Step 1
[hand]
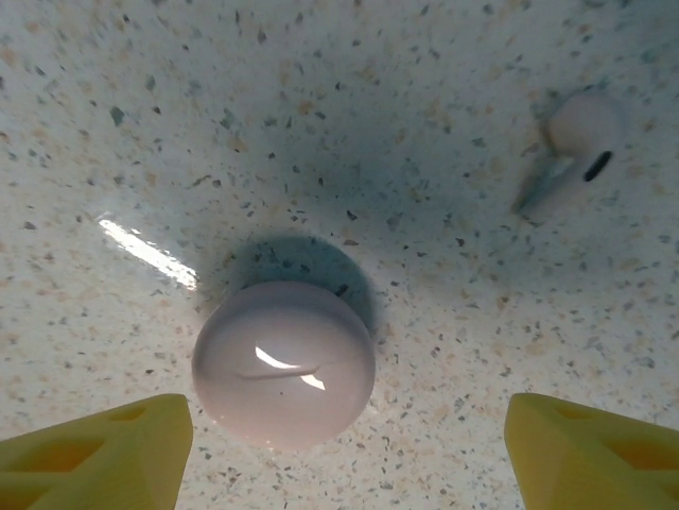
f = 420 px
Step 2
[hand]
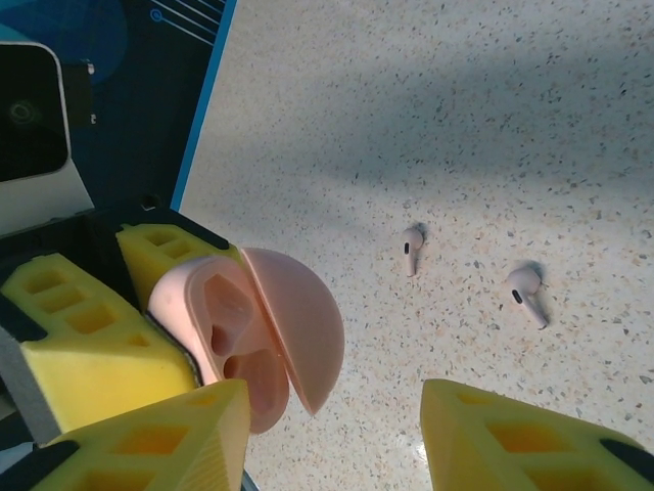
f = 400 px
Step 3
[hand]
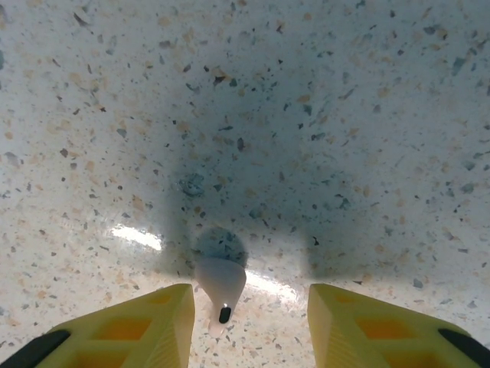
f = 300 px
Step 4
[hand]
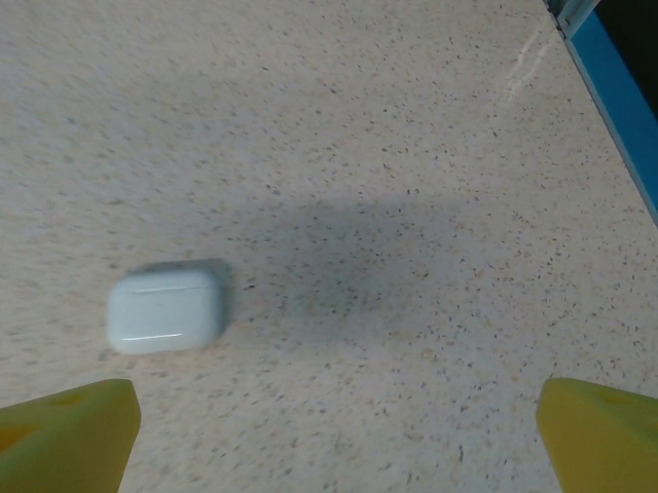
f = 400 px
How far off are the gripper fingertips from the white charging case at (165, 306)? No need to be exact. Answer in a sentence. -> The white charging case at (165, 306) is located 15 cm from the end effector's fingertips.
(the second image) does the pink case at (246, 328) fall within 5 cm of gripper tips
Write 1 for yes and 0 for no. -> 1
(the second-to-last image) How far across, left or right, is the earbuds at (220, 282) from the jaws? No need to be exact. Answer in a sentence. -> For the fingers to line up with the earbuds at (220, 282), the hand should shift 1 cm left.
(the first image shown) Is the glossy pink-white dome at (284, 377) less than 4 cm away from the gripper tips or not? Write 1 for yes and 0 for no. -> 1
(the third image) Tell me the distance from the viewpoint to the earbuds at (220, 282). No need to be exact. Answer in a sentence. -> The camera's distance to the earbuds at (220, 282) comes out to 9 cm.
